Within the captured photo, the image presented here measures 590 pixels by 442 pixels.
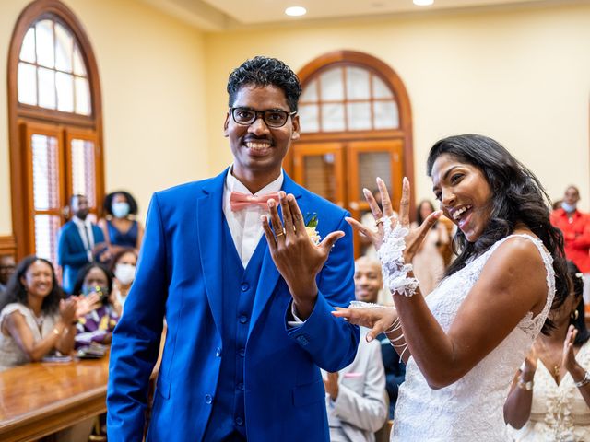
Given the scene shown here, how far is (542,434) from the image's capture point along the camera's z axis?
124 inches

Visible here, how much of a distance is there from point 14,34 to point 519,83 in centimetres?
610

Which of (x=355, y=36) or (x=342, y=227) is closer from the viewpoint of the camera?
(x=342, y=227)

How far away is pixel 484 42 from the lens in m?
10.5

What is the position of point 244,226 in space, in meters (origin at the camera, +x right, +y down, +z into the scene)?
(-0.12, 0.01, 2.08)

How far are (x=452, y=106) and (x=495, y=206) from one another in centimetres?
871

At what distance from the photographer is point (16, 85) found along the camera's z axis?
721 cm

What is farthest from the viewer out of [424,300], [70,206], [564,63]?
[564,63]

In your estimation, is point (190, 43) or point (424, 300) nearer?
point (424, 300)

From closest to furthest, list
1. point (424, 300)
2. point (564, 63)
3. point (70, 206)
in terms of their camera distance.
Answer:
point (424, 300)
point (70, 206)
point (564, 63)

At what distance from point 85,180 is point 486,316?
6.90 m

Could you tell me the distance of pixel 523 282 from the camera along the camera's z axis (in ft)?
6.31

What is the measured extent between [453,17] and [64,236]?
576 centimetres

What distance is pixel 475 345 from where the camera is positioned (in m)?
1.88

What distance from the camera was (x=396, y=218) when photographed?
1880mm

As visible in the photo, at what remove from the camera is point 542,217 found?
207 cm

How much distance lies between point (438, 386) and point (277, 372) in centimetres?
37

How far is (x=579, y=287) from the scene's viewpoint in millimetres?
3340

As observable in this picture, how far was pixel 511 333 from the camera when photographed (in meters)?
1.99

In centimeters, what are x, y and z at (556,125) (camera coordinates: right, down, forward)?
(320, -117, 1030)

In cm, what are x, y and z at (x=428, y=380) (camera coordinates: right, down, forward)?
(30, 36, 190)

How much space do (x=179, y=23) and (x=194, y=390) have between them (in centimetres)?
897

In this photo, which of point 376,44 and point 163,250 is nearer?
point 163,250
